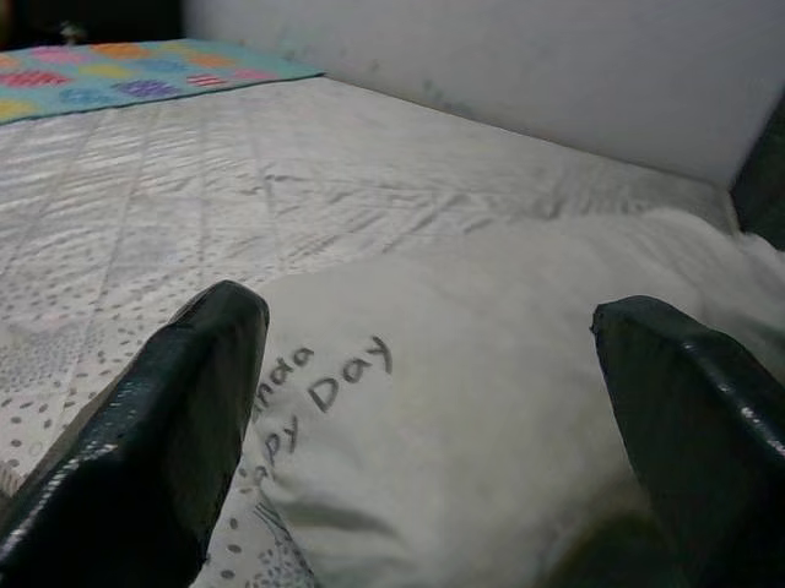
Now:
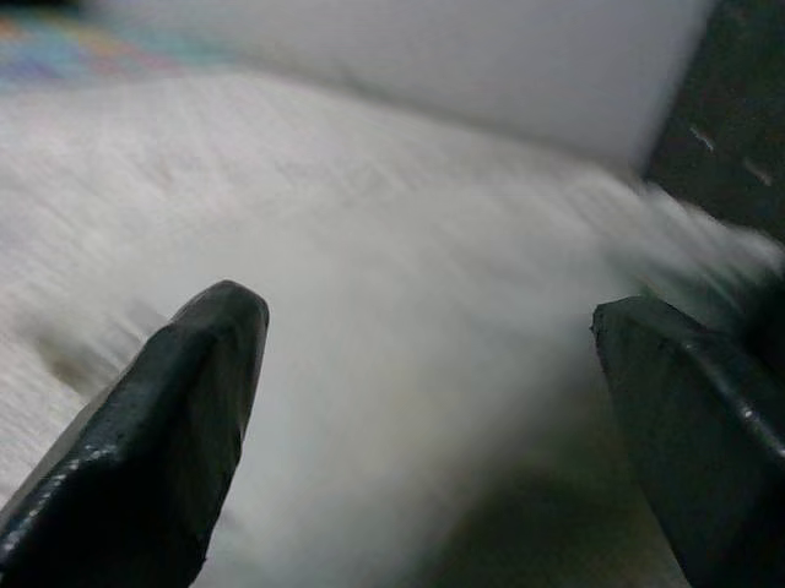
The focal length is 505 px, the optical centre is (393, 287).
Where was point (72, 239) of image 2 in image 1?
[195, 251]
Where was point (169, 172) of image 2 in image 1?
[269, 186]
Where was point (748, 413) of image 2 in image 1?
on the gripper
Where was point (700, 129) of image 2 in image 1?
out of view
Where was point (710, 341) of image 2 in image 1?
on the gripper
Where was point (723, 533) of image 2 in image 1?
on the gripper
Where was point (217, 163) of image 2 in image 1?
[310, 178]
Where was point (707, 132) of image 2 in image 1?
out of view
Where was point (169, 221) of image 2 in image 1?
[273, 235]
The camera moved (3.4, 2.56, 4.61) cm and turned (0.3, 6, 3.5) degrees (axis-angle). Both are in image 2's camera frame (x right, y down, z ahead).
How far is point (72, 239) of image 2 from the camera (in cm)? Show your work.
Same point in image 1: (195, 251)
Lens distortion: small
Corrected for the turn = (195, 251) rotated by (-0.3, -6, -3.5) degrees = (129, 266)
Shift in x = 129 - 72 = 57 px
Pixels from centre = 129 - 393 = -264 px
Depth = (focal length * move right - pixels from centre * move ahead) / shift = (505 * 3.4 - (-264) * 4.61) / 57 = (1717 - (-1217.04)) / 57 = 2934.04 / 57 = 51.5 cm
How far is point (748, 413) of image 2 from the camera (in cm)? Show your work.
Same point in image 1: it moves with the camera, so can't triangulate
Estimated depth: about 6.2 cm
